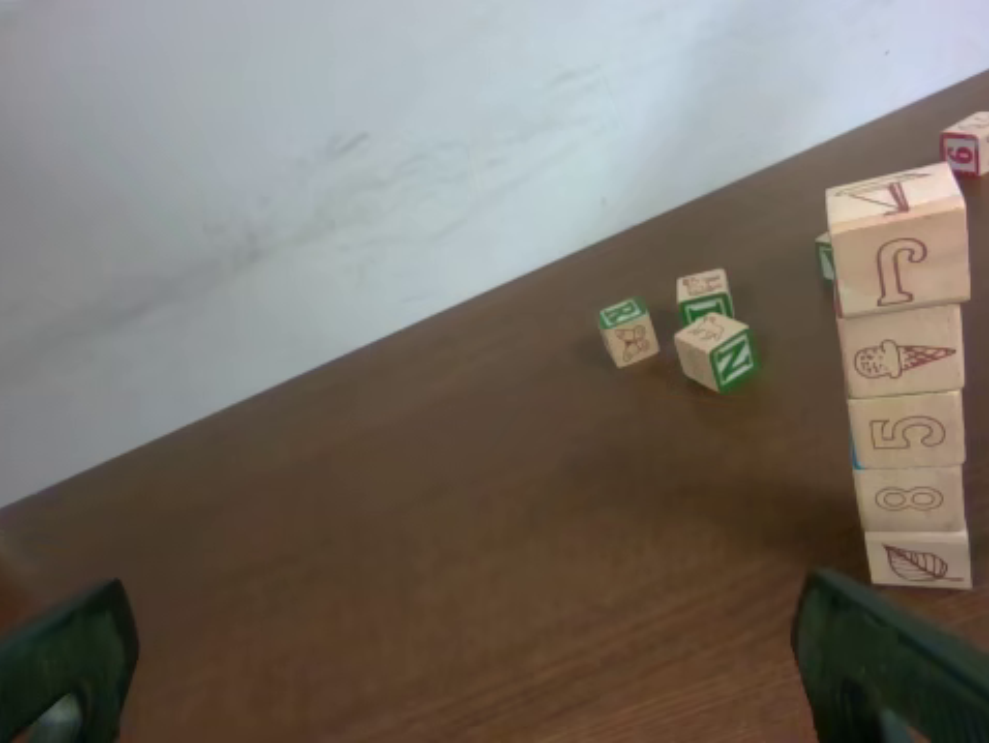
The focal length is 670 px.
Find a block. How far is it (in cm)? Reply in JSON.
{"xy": [896, 224], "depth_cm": 17.4}
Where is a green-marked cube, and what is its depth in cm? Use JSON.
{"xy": [700, 288], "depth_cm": 41.9}
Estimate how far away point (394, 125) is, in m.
0.551
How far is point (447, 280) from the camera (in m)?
0.620
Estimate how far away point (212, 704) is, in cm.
34.5
